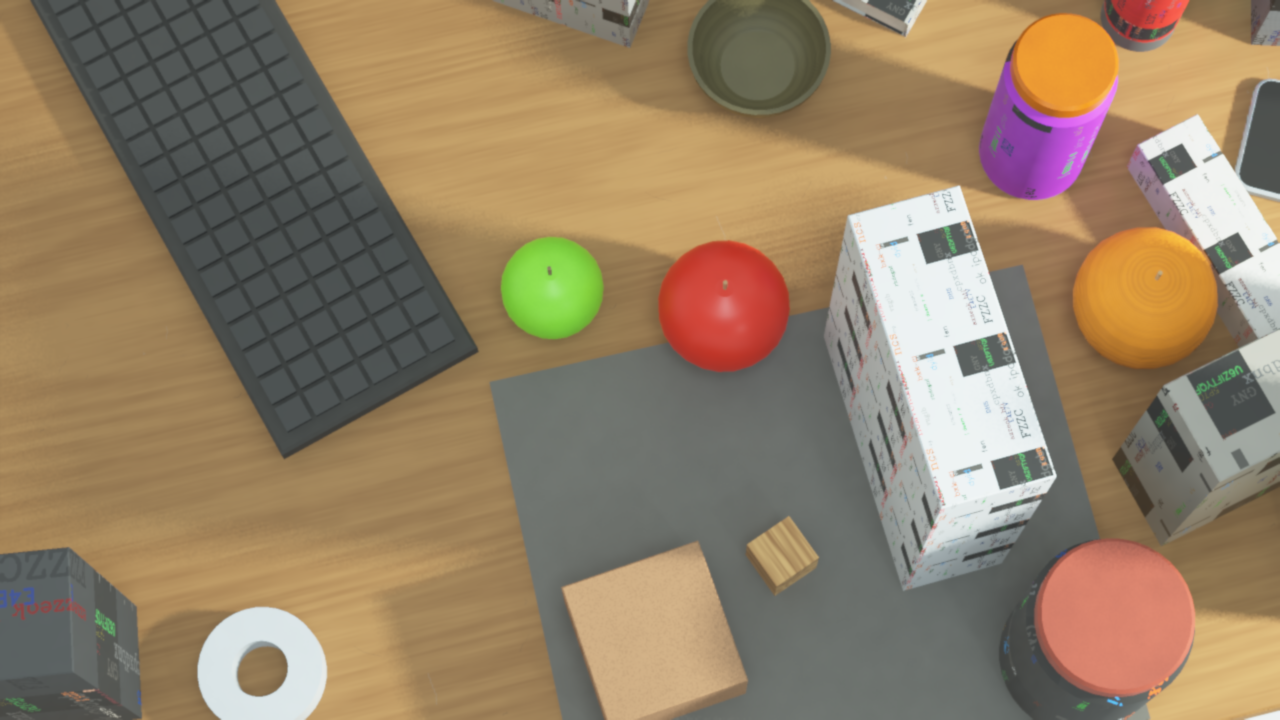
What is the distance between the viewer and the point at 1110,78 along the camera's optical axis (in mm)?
1374

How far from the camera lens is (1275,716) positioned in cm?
235.1

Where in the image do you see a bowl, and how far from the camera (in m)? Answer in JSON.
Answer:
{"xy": [759, 54], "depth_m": 1.532}

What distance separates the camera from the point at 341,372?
1467 mm

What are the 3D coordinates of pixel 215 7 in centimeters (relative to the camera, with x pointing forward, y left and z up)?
(153.2, 25.8, 21.5)

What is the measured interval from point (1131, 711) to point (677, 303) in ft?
1.11

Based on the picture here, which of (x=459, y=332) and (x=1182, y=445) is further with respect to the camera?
(x=459, y=332)

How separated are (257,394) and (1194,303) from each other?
0.54m

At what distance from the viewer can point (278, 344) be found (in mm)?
1472

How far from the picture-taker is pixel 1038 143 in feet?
4.64

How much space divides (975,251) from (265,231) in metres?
0.45

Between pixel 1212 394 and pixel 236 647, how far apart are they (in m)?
0.56

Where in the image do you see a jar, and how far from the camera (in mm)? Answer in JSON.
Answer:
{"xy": [1048, 106], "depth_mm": 1371}

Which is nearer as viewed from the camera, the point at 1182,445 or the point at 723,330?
the point at 1182,445

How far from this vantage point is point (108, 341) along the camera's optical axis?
1.49m

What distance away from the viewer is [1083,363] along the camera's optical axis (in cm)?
148.0

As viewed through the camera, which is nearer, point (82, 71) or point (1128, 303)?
point (1128, 303)

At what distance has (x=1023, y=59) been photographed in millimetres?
1378

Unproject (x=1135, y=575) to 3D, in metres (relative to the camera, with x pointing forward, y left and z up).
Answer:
(1.302, -0.256, -0.112)
